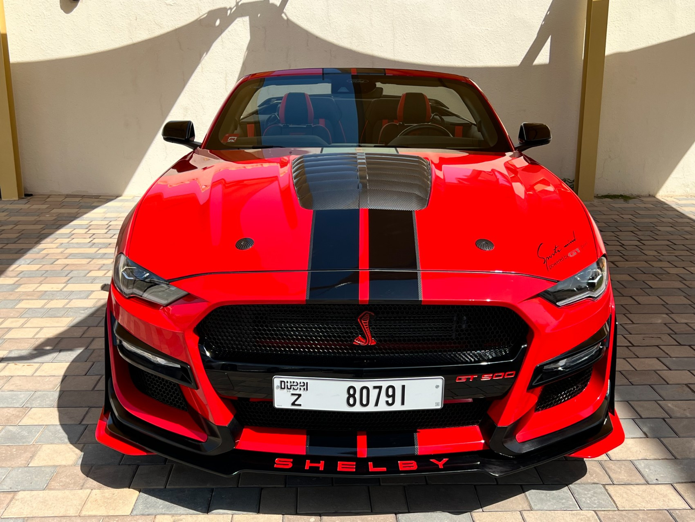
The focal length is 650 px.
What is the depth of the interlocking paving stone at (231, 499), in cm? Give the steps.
Opposite edges: (210, 501), (259, 501)
True span ≈ 16.0 cm
Span in the image = 259 - 210 = 49 px
Depth = focal length · true span / span in the image = 650 · 16.0 / 49 = 212.2 cm
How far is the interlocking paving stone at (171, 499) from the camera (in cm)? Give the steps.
Opposite edges: (135, 501), (209, 500)
True span ≈ 24.5 cm
Span in the image = √((209 - 135)² + (501 - 500)²) = 74 px
Depth = focal length · true span / span in the image = 650 · 24.5 / 74 = 215.2 cm
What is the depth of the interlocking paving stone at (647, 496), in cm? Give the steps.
Opposite edges: (606, 486), (688, 506)
True span ≈ 28.5 cm
Span in the image = √((688 - 606)² + (506 - 486)²) = 84 px
Depth = focal length · true span / span in the image = 650 · 28.5 / 84 = 220.5 cm
